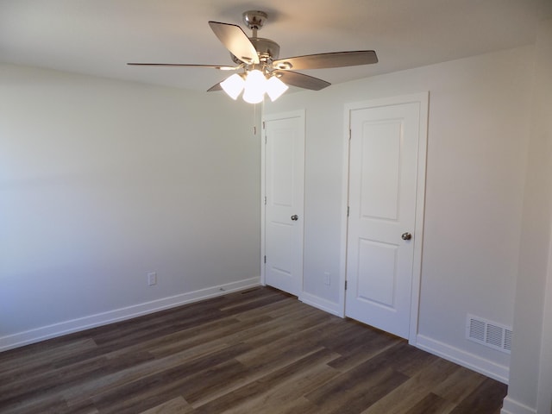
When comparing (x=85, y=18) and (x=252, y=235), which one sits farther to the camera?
(x=252, y=235)

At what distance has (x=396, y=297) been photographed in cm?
319

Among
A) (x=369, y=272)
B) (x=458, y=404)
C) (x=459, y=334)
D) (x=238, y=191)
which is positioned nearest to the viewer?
(x=458, y=404)

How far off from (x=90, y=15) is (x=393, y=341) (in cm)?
319

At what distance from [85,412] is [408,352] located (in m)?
2.36

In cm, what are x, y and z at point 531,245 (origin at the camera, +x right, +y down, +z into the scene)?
(146, 22, 207)

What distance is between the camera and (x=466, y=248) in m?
2.70

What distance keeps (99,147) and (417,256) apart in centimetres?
293

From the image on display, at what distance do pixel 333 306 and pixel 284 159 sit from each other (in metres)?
1.69

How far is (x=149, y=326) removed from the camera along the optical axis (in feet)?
11.2

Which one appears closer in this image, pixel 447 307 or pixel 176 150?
pixel 447 307

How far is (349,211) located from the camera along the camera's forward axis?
349 cm

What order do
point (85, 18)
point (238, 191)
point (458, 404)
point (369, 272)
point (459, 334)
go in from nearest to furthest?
point (85, 18) < point (458, 404) < point (459, 334) < point (369, 272) < point (238, 191)

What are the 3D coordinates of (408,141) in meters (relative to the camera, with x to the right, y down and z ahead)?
(1.09, -0.54, 3.00)

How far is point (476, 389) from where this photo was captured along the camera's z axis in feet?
8.12

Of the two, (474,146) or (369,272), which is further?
(369,272)

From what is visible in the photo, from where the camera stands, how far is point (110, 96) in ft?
10.9

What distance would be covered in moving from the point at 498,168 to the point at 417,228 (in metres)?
0.74

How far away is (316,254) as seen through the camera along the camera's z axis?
388 centimetres

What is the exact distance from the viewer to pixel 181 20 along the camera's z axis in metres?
1.98

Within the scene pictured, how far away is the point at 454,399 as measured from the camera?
93.4 inches

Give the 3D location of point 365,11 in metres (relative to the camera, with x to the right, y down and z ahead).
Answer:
(0.45, -0.99, 1.85)

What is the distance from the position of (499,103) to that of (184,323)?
318cm
